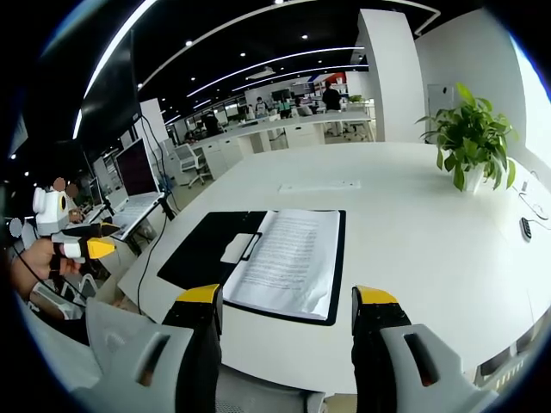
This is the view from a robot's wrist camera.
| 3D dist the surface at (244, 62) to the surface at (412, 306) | 5.7 meters |
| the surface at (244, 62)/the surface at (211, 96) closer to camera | The surface at (244, 62) |
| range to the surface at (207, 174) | 3.2 meters |
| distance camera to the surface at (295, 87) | 4.2 meters |
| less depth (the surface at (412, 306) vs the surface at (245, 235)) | The surface at (412, 306) |
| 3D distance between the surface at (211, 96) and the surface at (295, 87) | 2.8 meters |
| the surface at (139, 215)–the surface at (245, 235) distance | 0.4 meters |
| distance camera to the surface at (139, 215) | 0.5 meters |
